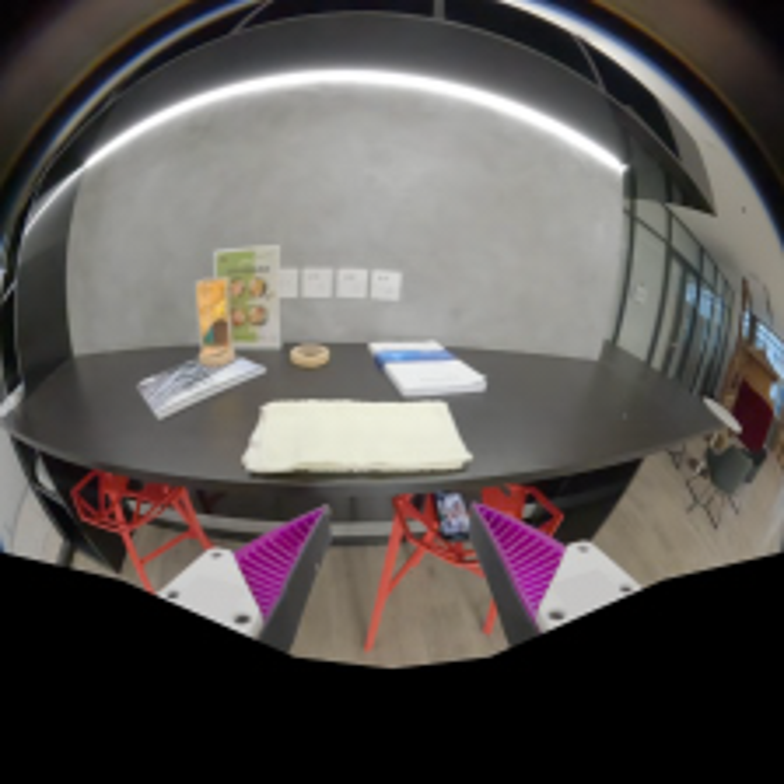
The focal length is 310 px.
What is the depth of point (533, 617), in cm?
6.0
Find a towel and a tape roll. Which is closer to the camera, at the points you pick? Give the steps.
Towel: at (323, 435), depth ≈ 48.7 cm
Tape roll: at (309, 355), depth ≈ 81.2 cm
Comparison: 48.7 < 81.2
Answer: towel
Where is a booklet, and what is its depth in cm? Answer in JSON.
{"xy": [173, 390], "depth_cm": 56.9}
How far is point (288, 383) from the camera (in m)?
0.679
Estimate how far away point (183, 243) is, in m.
0.700
